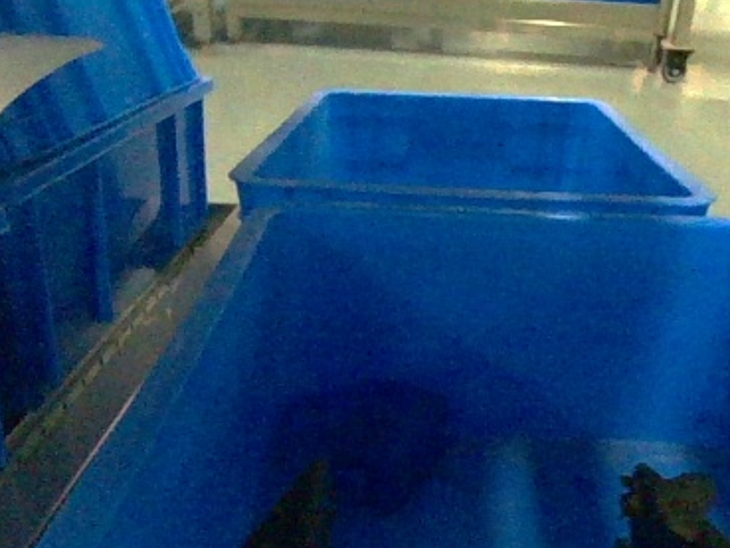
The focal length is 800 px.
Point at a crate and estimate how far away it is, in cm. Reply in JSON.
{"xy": [432, 149], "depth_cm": 91.8}
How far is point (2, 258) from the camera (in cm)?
49.0
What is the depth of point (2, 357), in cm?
50.2
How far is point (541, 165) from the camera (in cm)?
91.8
